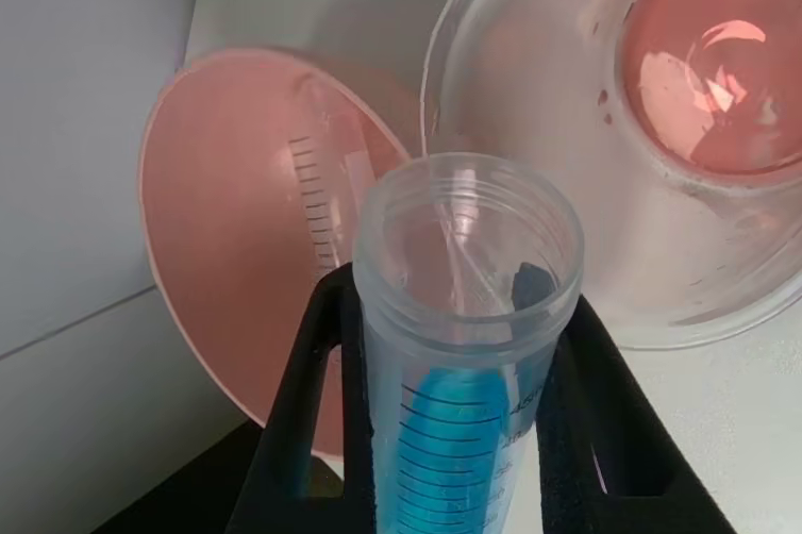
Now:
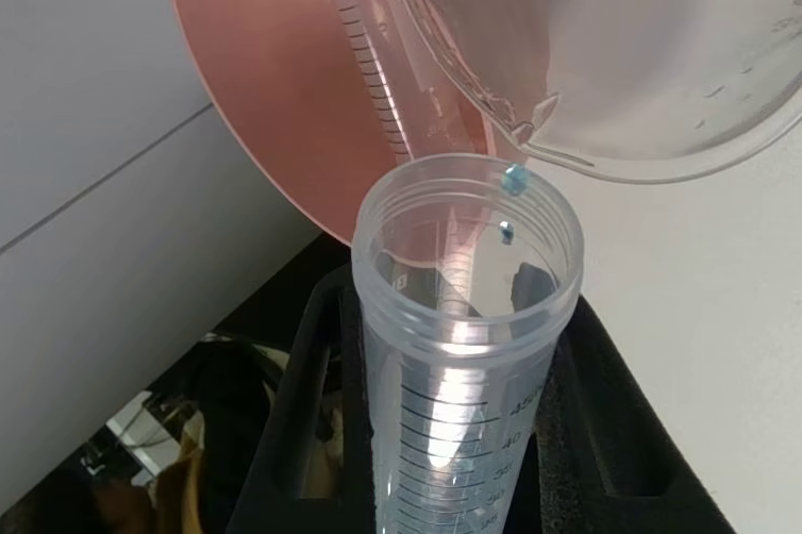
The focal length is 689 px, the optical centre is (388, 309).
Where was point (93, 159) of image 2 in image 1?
out of view
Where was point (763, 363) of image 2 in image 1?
out of view
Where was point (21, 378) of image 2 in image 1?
out of view
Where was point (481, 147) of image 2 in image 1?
hidden
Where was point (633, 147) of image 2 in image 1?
hidden
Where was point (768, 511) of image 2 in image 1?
out of view
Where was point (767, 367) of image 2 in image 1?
out of view
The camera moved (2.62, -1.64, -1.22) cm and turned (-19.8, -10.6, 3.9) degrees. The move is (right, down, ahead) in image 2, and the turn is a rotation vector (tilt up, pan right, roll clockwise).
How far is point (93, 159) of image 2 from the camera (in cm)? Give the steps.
Same point in image 1: out of view, so can't triangulate
Depth by eye ≈ 38.5 cm
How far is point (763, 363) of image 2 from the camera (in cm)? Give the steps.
Same point in image 1: out of view, so can't triangulate
Depth by eye ≈ 28.6 cm
